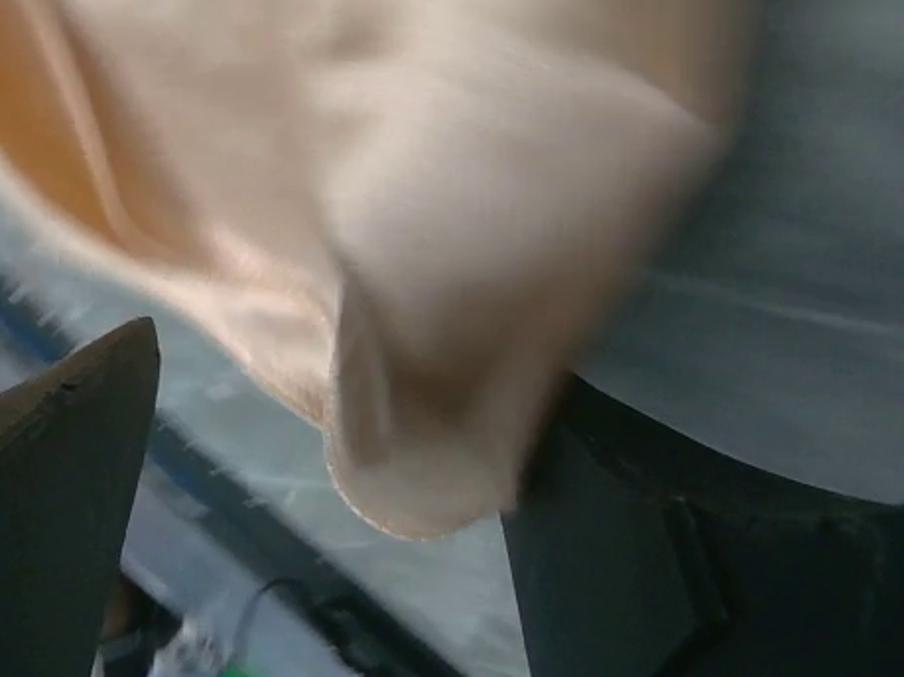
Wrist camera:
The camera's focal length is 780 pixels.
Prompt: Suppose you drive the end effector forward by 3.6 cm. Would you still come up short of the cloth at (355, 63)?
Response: No

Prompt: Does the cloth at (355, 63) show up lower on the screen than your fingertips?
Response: No

